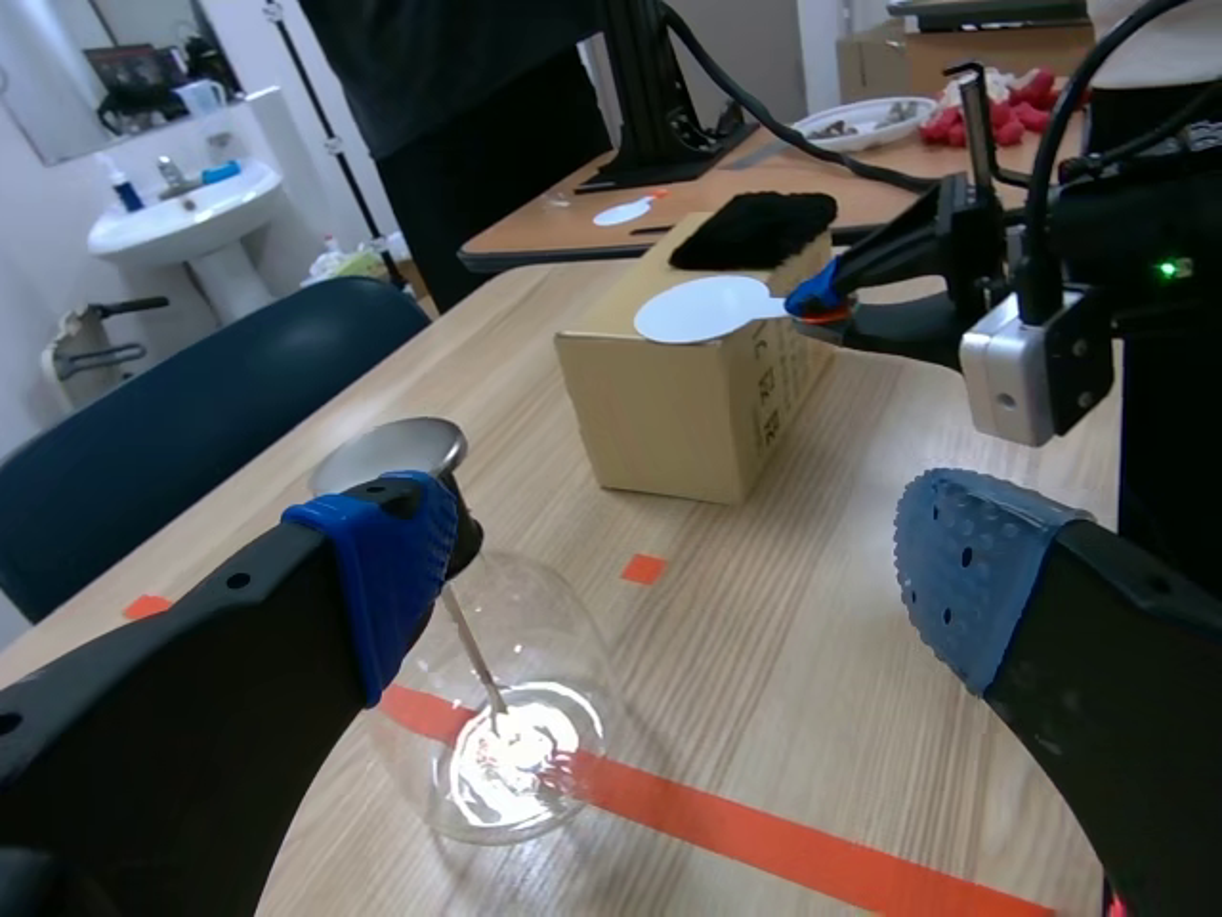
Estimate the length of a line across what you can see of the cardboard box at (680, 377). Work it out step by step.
Physical span ≈ 12.9 cm
Endpoints: (604, 297), (763, 465)
Apparent span = sqrt((763 - 604)^2 + (465 - 297)^2) = 231 px
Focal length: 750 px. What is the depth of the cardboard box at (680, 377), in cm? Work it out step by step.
Distance = focal length * physical span / apparent span = 750 * 12.9 / 231 = 41.9 cm
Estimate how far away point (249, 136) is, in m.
2.287
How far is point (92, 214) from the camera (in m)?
2.262
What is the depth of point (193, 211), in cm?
215.3
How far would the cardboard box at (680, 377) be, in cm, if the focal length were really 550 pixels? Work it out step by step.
Distance = focal length * physical span / apparent span = 550 * 12.9 / 231 = 30.7 cm
